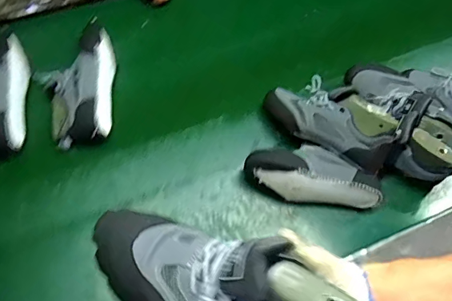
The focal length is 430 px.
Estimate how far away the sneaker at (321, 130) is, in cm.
86.5
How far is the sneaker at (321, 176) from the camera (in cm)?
85.4
